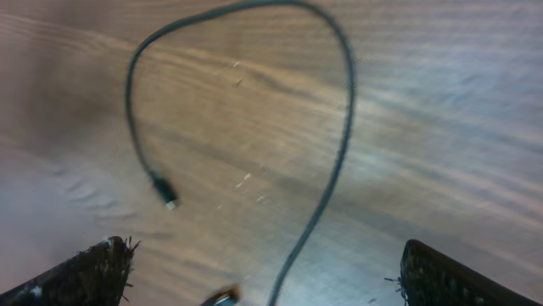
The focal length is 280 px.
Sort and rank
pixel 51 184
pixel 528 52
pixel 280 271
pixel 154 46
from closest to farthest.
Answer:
pixel 528 52
pixel 280 271
pixel 154 46
pixel 51 184

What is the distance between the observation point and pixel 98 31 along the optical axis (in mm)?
288

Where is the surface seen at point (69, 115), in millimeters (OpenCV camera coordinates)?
(-232, -42, 316)

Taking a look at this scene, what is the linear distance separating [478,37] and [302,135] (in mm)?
114

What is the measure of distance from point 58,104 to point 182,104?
0.195 metres

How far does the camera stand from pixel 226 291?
226 mm

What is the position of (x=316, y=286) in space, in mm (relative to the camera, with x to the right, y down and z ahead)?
(34, 95, 193)

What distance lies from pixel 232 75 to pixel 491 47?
0.540 feet

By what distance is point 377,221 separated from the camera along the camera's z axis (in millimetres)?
175

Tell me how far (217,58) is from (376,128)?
13.5cm

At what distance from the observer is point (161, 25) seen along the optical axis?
249 mm

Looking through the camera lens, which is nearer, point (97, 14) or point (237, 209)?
point (237, 209)

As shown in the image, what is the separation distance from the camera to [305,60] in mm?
192

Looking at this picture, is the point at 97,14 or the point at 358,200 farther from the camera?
the point at 97,14

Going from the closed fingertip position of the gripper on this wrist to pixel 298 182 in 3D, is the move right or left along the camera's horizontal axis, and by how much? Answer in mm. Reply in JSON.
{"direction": "right", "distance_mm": 21}

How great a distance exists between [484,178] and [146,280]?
288 mm

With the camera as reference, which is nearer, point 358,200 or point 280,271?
point 358,200

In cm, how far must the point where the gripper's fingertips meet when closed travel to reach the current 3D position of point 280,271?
12.3

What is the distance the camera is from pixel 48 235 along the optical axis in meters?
0.343

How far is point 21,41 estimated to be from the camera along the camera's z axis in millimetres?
357

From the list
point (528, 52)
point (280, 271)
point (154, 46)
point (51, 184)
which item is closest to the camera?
point (528, 52)

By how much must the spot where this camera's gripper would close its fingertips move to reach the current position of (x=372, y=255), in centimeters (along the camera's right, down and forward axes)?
(6.7, 3.2, 8.1)

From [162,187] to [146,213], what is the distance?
3.8cm

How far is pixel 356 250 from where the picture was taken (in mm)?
180

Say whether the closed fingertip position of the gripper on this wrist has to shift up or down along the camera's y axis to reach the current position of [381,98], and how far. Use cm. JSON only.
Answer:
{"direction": "up", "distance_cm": 6.8}

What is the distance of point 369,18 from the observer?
0.568ft

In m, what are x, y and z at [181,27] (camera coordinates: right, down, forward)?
(-0.076, -0.108, 0.239)
